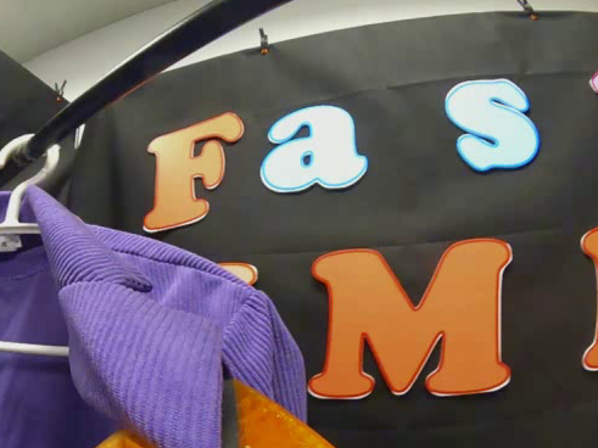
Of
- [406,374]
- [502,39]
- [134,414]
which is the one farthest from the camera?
[502,39]

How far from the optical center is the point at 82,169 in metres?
1.09

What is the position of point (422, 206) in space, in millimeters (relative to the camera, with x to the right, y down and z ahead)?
(250, -38, 762)

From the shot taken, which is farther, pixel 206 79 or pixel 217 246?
pixel 206 79

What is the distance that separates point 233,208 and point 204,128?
0.32 m

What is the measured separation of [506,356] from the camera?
1.992ft

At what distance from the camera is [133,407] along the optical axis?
0.09 metres

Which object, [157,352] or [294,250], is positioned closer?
[157,352]

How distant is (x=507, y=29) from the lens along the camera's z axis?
0.81 metres

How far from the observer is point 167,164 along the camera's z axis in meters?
1.06

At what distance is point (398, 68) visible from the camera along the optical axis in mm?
890

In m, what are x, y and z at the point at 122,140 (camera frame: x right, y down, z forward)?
(-0.578, -0.319, 1.175)

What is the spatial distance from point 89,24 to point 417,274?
255.7cm

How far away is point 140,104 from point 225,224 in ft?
2.14

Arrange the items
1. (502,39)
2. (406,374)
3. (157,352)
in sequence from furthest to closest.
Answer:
1. (502,39)
2. (406,374)
3. (157,352)

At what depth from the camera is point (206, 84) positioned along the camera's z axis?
1.12 meters

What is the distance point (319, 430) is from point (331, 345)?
200 mm

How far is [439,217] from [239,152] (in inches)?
20.93

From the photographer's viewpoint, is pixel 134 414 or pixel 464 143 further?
pixel 464 143

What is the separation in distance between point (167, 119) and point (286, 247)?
0.64 metres

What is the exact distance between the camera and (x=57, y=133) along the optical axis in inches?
9.08

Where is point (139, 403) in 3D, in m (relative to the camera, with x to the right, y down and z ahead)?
(-0.040, 0.057, 0.090)

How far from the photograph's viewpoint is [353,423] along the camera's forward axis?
66.3 centimetres
